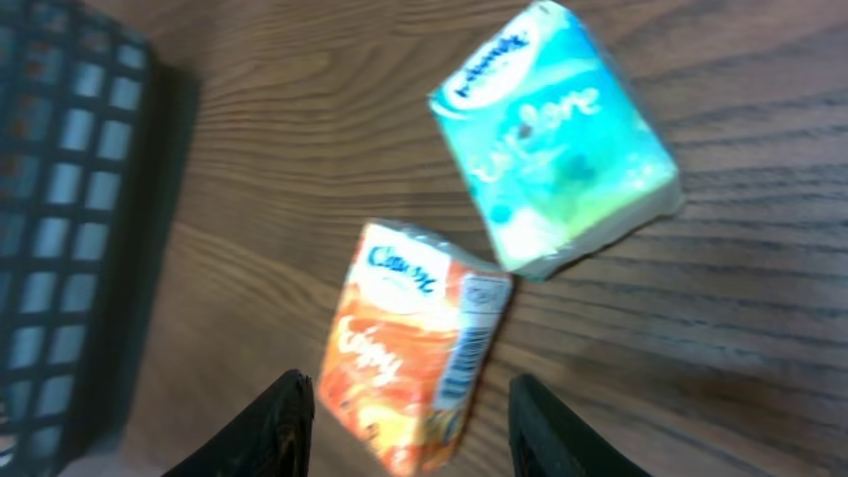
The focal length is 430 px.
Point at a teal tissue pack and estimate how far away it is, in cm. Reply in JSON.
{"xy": [566, 163], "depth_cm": 11.6}
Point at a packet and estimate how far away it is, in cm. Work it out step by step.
Location: (425, 296)
Opposite edges: (370, 447), (443, 241)
Size in pixels = sqrt((443 - 370)^2 + (447 - 241)^2) = 219 px
Physical size ≈ 7.3 cm
Distance from the camera = focal length * physical size / size in pixels = 430 * 7.3 / 219 = 14.3 cm
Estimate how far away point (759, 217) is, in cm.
11.1
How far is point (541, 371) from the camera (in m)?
0.140
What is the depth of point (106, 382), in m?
0.328
